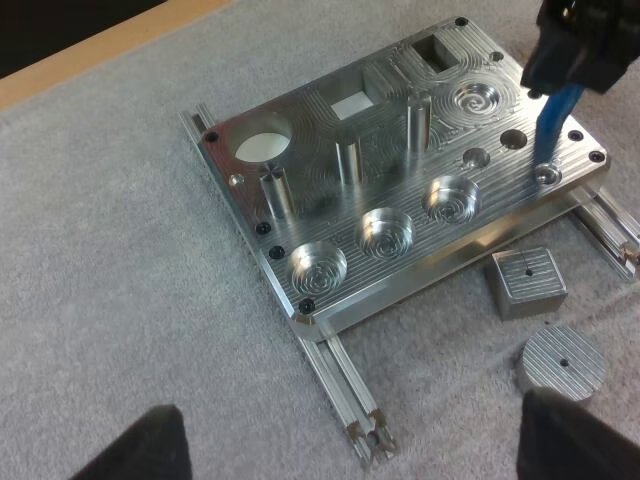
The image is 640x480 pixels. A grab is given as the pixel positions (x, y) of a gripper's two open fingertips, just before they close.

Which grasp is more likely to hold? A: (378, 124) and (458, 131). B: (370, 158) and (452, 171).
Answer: A

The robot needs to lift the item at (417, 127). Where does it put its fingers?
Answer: [[378, 134], [456, 130]]

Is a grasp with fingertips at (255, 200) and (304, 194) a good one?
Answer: Yes

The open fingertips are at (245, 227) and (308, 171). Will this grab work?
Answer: Yes

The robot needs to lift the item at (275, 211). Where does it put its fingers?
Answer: [[251, 207], [307, 190]]

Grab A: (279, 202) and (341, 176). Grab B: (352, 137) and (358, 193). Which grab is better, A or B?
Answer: B

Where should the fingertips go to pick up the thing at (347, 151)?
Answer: [[324, 169], [376, 161]]

